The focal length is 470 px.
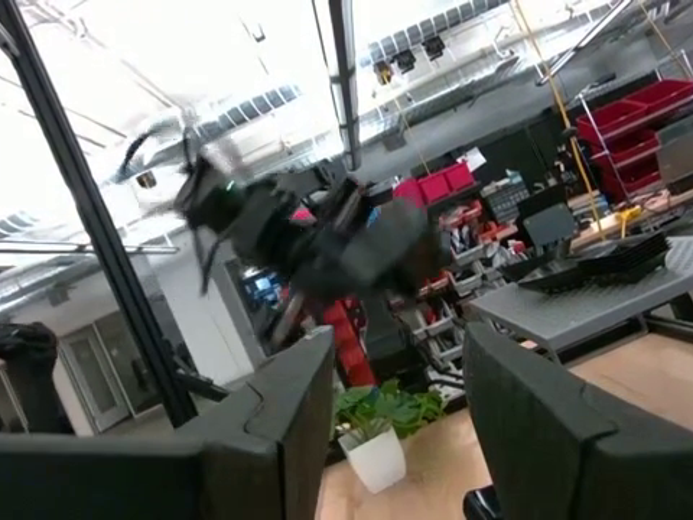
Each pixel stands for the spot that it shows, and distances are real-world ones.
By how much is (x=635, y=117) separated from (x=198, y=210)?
388.7 centimetres

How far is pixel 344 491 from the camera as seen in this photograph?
61.4cm

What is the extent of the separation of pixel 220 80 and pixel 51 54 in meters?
1.141

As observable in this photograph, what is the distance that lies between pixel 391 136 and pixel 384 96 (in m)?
0.444

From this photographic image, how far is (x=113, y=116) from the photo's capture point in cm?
348.2

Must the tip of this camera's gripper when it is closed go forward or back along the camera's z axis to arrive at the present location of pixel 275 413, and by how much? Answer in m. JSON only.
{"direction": "back", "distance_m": 0.045}

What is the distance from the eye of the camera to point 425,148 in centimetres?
457.4

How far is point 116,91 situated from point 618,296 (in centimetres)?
360.9

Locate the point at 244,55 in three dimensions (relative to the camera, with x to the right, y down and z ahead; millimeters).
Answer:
(-751, -1508, 3468)

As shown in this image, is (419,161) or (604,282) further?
(419,161)

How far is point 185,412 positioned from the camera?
717 mm

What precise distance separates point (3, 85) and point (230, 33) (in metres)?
1.427

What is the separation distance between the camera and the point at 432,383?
0.723 m

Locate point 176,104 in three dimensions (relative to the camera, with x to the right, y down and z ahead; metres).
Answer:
(-1.320, -1.207, 3.655)

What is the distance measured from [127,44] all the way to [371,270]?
3216 mm

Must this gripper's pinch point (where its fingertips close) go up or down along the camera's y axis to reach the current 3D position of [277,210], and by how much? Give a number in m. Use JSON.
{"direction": "up", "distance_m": 0.065}

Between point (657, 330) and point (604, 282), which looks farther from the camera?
point (657, 330)

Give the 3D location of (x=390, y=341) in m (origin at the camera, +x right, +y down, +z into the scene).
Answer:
(0.068, 0.126, 0.724)

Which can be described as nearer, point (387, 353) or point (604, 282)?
point (604, 282)

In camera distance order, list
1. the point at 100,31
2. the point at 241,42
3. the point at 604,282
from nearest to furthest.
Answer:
the point at 604,282 → the point at 100,31 → the point at 241,42

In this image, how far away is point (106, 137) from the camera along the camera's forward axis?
361.4 centimetres

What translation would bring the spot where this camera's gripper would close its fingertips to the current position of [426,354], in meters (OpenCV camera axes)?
(0.117, 0.132, 0.641)

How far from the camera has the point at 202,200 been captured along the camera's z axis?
44.0 cm

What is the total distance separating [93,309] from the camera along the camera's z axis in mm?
4504

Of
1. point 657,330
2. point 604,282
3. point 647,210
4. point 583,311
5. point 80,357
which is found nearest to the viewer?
point 583,311

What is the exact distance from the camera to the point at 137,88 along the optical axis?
3327 mm

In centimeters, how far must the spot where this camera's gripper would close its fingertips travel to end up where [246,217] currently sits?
34.3
